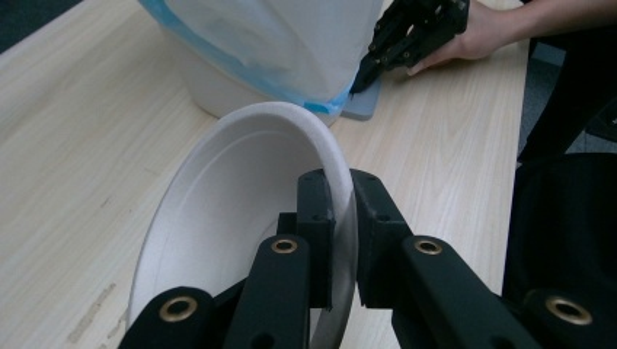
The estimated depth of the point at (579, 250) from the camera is 0.309m.
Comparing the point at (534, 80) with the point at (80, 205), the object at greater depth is the point at (534, 80).
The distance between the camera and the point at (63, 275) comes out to 0.251m.
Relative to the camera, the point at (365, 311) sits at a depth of 0.243m.
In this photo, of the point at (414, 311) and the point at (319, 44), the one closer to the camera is the point at (414, 311).
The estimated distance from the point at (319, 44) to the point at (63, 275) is 0.268m.
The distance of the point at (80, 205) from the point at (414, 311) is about 0.314m.
